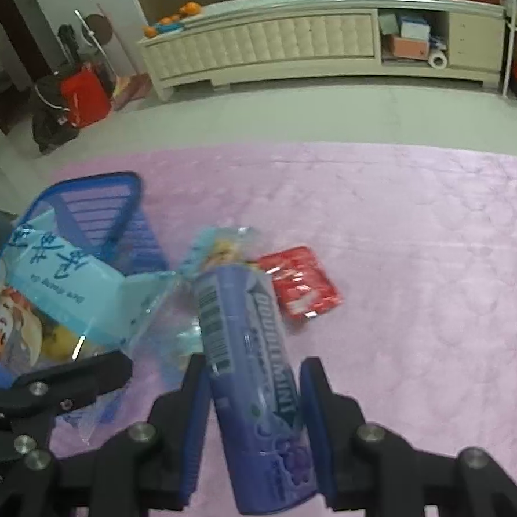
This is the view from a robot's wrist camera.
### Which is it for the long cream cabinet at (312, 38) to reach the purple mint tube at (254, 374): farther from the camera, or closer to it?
closer

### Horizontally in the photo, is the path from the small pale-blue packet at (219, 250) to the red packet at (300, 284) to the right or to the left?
right

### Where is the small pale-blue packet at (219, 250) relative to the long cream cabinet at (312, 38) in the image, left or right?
left

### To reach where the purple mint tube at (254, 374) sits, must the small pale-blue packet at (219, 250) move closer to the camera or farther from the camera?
closer

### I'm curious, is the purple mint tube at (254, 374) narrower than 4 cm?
Yes.

